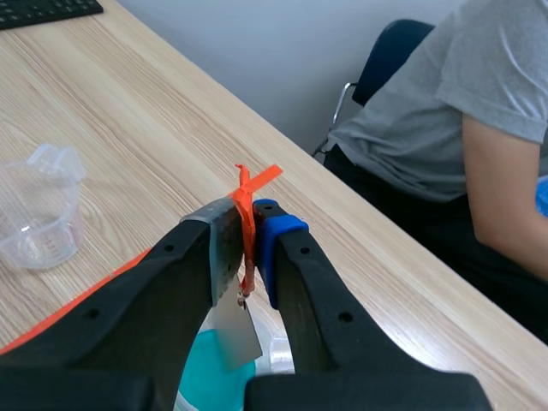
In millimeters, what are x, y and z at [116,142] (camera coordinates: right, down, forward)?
(-238, -89, 485)

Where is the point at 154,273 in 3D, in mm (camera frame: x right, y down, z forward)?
(-28, 16, 75)

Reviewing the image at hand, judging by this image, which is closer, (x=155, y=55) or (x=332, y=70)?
(x=155, y=55)

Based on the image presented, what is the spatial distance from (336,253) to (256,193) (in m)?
0.141

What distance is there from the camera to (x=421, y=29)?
79.5 cm

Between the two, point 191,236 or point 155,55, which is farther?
point 155,55

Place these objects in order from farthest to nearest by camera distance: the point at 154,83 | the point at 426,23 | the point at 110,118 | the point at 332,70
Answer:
the point at 332,70
the point at 426,23
the point at 154,83
the point at 110,118

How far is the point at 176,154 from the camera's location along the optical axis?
499mm

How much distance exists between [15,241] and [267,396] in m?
0.370

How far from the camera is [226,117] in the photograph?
0.570 metres

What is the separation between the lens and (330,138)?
864 mm

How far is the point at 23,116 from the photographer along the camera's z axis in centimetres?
47.3

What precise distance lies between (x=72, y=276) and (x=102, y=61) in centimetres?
40.1

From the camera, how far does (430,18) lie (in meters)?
0.849

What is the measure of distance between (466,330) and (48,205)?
0.553m

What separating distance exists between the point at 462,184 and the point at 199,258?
29.21 inches

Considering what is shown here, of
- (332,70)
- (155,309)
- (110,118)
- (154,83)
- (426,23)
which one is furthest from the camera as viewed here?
(332,70)

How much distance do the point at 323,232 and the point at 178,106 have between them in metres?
0.318

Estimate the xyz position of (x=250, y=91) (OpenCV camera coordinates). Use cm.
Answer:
(-8.6, -33.6, 99.7)

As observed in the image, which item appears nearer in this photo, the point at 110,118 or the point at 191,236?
the point at 191,236

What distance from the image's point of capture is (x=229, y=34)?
85.4 cm

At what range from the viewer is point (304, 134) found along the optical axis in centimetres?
115.0

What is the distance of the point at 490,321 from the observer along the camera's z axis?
0.461m
